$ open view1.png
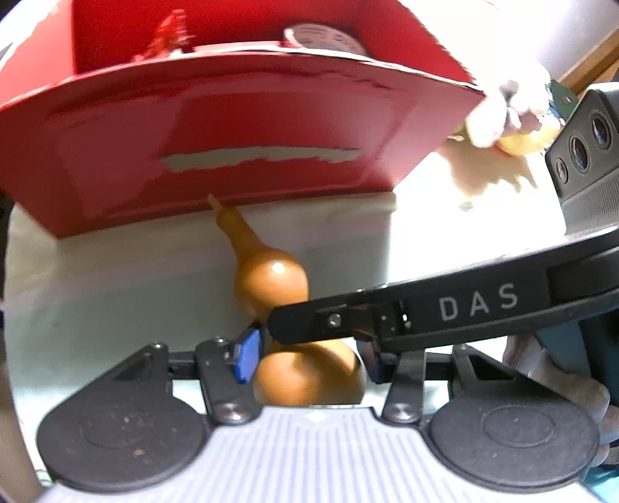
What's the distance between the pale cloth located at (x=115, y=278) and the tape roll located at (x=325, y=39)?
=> About 0.291 m.
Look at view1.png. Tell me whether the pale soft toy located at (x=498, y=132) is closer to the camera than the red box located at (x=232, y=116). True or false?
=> False.
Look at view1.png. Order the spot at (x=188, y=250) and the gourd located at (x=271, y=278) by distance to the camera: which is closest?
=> The gourd located at (x=271, y=278).
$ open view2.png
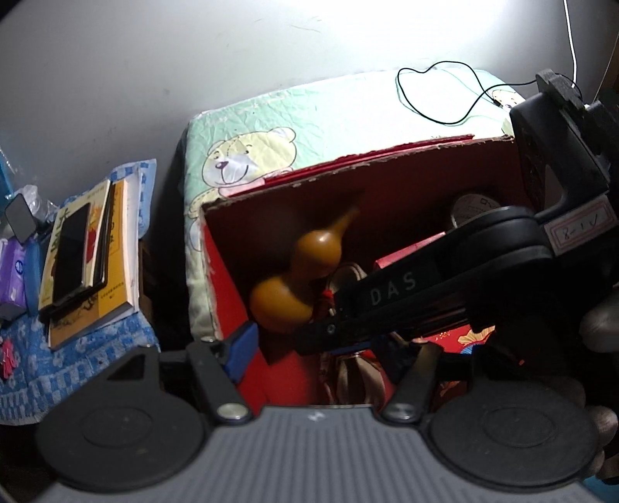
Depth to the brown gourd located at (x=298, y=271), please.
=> About 0.233 m.
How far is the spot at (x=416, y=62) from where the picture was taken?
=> About 0.517 m.
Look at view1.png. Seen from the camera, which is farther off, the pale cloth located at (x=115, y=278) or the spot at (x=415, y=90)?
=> The pale cloth located at (x=115, y=278).
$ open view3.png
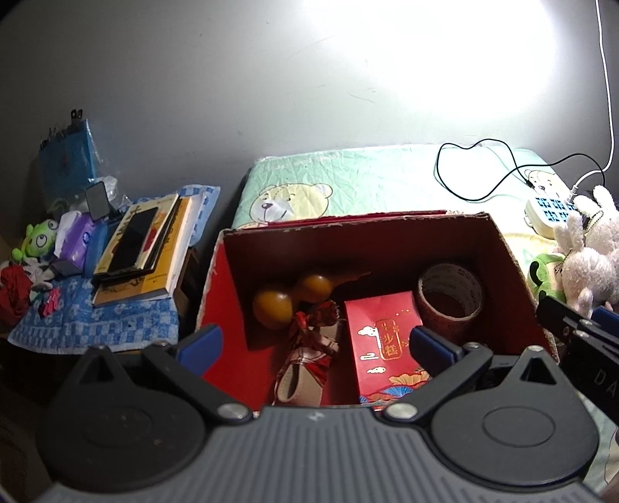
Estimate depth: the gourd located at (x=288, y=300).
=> About 0.308 m.
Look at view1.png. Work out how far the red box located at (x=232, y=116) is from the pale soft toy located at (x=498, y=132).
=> About 0.243 m.
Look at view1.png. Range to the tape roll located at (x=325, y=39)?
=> About 0.239 m.
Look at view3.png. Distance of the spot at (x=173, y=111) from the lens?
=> About 0.526 m.
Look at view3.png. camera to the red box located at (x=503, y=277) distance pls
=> About 0.243 m.
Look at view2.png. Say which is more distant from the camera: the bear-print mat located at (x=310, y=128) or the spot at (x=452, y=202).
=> The bear-print mat located at (x=310, y=128).
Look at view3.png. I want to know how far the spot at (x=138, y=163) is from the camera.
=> About 0.604 m.
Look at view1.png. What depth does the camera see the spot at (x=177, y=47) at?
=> About 0.149 m.
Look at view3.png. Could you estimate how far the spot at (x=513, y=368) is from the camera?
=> About 0.070 m.
